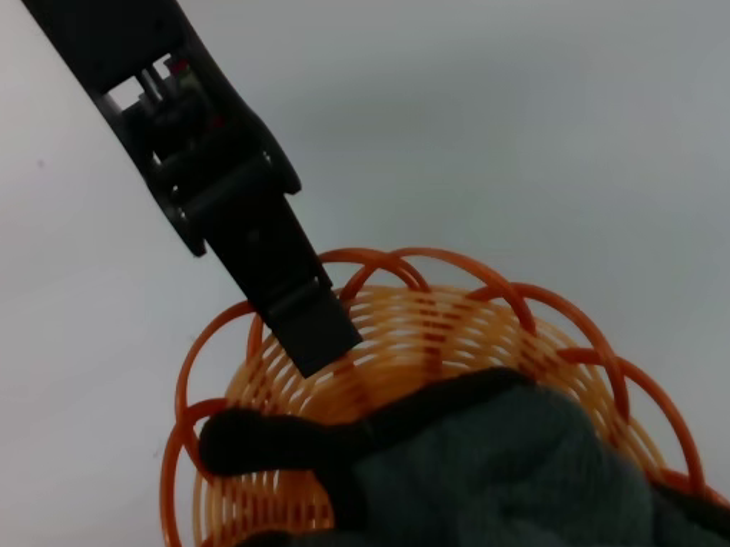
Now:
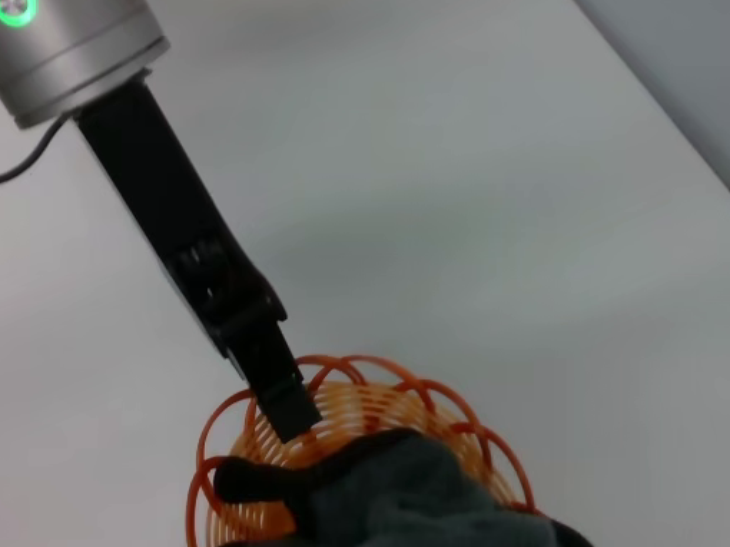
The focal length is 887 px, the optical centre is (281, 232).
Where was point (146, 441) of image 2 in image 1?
[127, 355]
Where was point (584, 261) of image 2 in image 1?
[690, 109]
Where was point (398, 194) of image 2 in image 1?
[444, 29]
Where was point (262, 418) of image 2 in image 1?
[273, 342]
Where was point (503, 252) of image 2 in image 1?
[582, 101]
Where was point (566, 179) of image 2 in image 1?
[664, 3]
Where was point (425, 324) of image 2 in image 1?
[482, 197]
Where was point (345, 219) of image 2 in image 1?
[375, 65]
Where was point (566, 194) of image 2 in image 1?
[665, 22]
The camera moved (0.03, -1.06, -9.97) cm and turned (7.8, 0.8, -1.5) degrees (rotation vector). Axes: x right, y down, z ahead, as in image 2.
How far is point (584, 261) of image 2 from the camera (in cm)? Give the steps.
Match in image 1: (690, 109)
Lens distortion: small
Without the rotation = (690, 109) rotated by (-7.8, -0.8, 1.5) degrees = (673, 241)
Parallax in x = 673 − 584 = 89 px
Pixels from centre = 673 − 281 = 392 px
Depth = (focal length × move right − pixels from centre × move ahead) / parallax = (887 × 0.03 − 392 × (-9.97)) / 89 = (26.61 − (-3908.24)) / 89 = 3934.85 / 89 = 44.2 cm
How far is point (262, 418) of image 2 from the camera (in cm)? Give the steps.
Match in image 1: (273, 342)
Lens distortion: small
Without the rotation = (273, 342) rotated by (-7.8, -0.8, 1.5) degrees = (256, 467)
Parallax in y = 467 − 418 = 49 px
Pixels from centre = 467 − 232 = 235 px
Depth = (focal length × move down − pixels from centre × move ahead) / parallax = (887 × (-1.06) − 235 × (-9.97)) / 49 = (-940.22 − (-2342.95)) / 49 = 1402.73 / 49 = 28.6 cm
